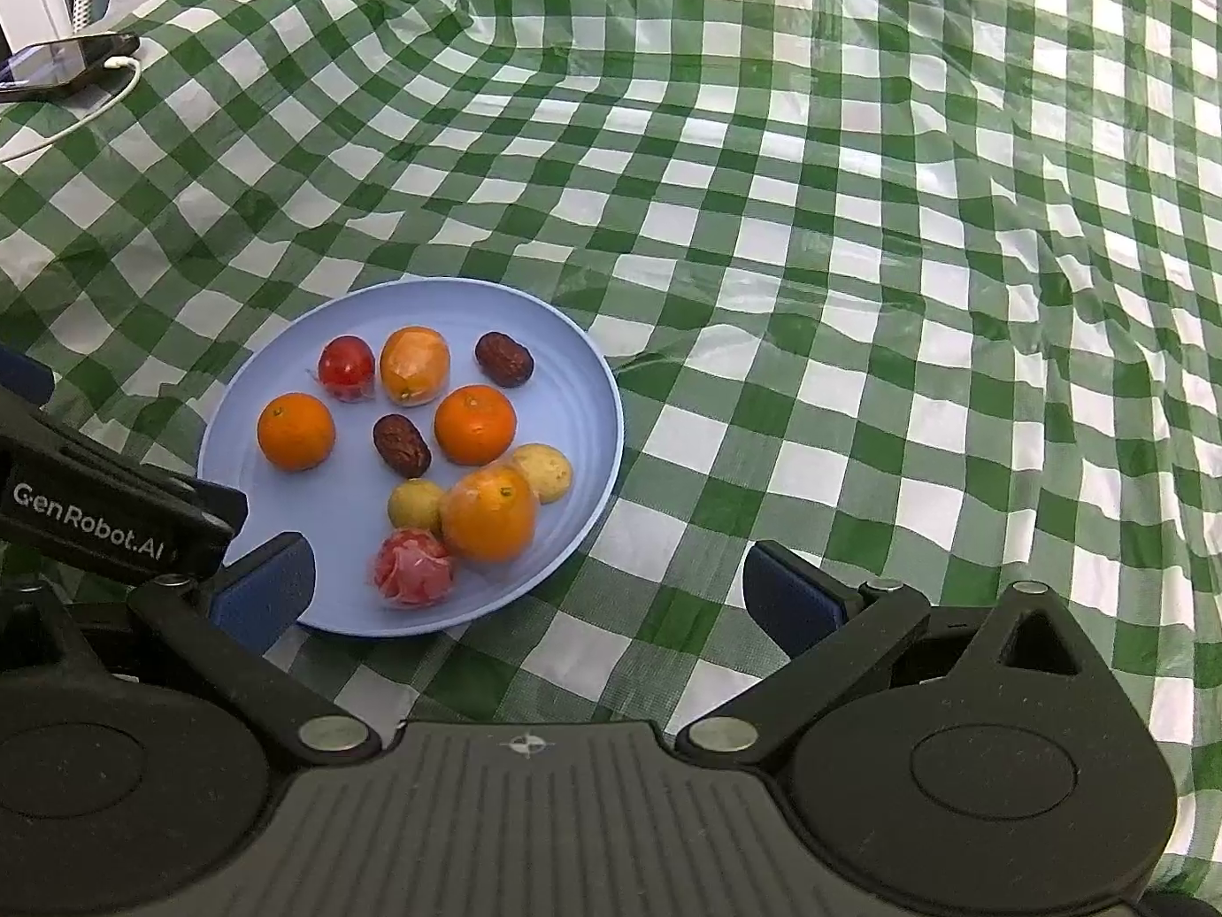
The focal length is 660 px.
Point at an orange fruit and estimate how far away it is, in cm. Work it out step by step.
Pixel: (296, 427)
Opposite edges: (288, 394), (303, 469)
Apparent span = √((303 - 288)² + (469 - 394)²) = 76 px
Real span ≈ 3.6 cm
Distance from the camera = focal length × real span / apparent span = 660 × 3.6 / 76 = 31.3 cm
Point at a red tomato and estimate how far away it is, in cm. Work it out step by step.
Pixel: (346, 363)
Opposite edges: (345, 335), (345, 401)
Apparent span = 401 - 335 = 66 px
Real span ≈ 3.4 cm
Distance from the camera = focal length × real span / apparent span = 660 × 3.4 / 66 = 34.0 cm
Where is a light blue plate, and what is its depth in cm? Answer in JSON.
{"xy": [567, 406], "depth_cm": 31.4}
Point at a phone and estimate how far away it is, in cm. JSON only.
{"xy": [46, 71], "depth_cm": 33.0}
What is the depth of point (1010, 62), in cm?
39.9
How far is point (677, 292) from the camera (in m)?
0.370
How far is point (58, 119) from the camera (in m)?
0.323
